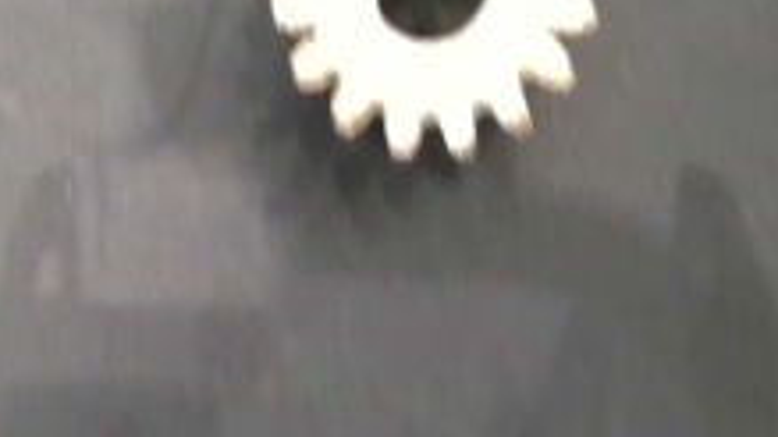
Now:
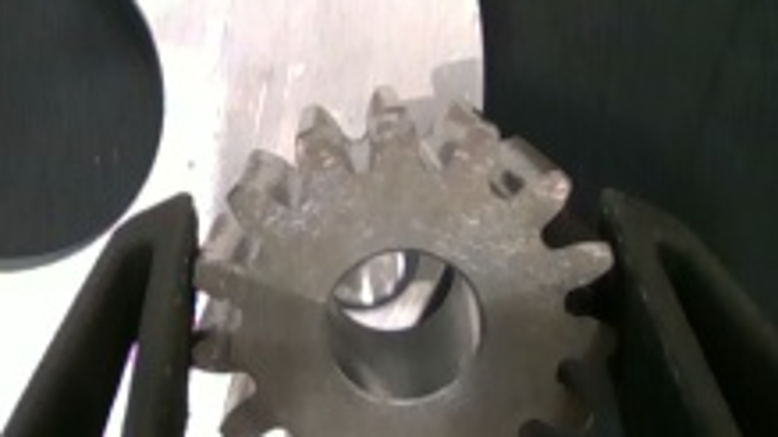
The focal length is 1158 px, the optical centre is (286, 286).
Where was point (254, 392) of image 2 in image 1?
on the gripper
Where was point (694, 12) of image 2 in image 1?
out of view
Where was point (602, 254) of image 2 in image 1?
on the gripper
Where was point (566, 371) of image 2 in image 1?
on the gripper
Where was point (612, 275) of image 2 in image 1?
on the gripper
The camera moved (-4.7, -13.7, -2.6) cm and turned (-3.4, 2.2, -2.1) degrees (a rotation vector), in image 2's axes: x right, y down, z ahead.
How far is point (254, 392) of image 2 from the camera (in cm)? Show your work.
In image 1: it moves with the camera, so can't triangulate
Depth: about 11.1 cm
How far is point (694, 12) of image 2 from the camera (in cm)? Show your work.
In image 1: out of view, so can't triangulate
Depth: about 16.0 cm
